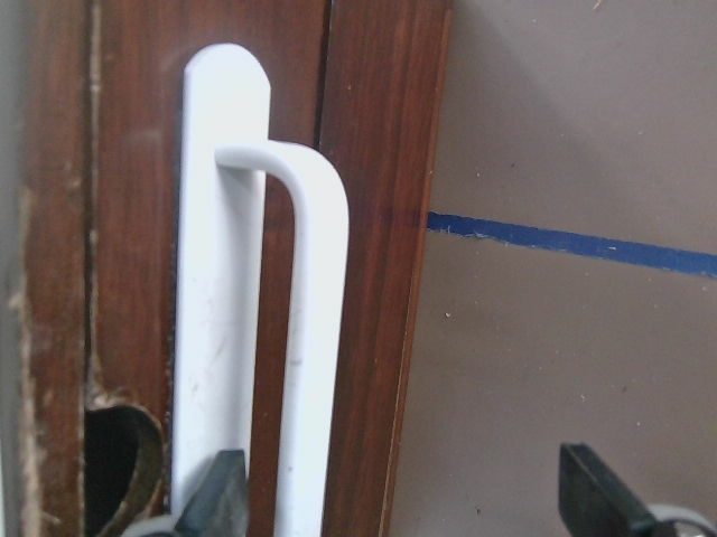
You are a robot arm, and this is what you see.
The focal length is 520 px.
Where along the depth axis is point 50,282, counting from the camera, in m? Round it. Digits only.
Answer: 0.10
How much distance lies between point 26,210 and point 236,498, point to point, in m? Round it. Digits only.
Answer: 0.09
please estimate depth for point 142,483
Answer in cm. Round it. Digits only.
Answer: 13
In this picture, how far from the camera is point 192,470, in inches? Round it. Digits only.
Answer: 5
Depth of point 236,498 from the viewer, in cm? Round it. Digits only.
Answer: 14
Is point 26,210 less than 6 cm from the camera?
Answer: No.
